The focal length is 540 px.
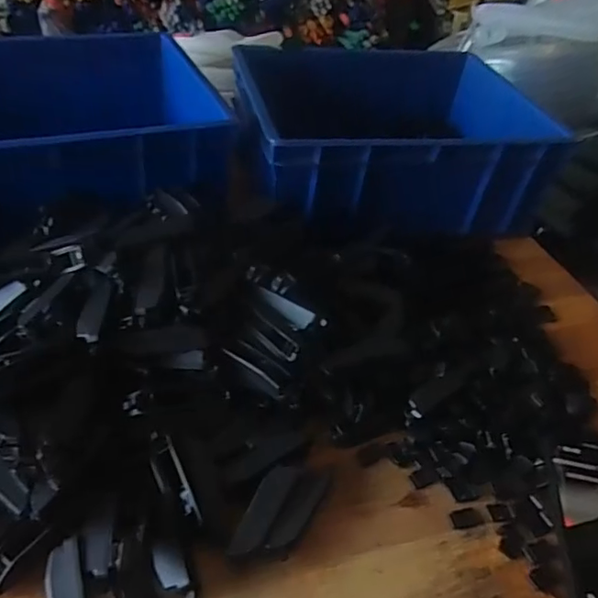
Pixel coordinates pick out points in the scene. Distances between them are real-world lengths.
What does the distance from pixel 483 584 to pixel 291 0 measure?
5.958 ft

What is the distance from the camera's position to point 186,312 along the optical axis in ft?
1.301

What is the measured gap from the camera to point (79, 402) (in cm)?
34.8

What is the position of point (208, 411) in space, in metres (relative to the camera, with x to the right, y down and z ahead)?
(-0.065, 0.081, 0.394)

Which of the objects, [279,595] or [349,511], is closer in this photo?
[279,595]

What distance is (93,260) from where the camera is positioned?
418 millimetres

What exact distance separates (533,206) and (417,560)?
1.424 ft

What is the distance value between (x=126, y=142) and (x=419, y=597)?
0.431 m

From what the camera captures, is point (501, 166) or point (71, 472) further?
point (501, 166)

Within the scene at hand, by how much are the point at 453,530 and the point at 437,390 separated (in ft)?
0.342

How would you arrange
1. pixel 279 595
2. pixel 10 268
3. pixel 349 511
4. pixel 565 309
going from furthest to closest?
1. pixel 565 309
2. pixel 10 268
3. pixel 349 511
4. pixel 279 595

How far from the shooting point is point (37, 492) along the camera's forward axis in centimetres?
32.6

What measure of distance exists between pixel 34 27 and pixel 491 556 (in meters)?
1.836

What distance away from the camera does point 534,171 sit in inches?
22.95

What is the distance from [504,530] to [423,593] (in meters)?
0.076

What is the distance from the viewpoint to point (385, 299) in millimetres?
461

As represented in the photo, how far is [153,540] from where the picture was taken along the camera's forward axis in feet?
1.097

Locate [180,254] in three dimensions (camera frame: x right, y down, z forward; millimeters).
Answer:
(-92, -35, 422)

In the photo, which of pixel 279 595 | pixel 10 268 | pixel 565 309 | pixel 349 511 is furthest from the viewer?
pixel 565 309

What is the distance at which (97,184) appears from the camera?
0.493 m

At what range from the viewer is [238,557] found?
1.106 ft

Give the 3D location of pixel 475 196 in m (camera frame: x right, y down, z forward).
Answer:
(0.193, -0.112, 0.594)

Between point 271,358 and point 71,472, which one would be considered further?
point 271,358
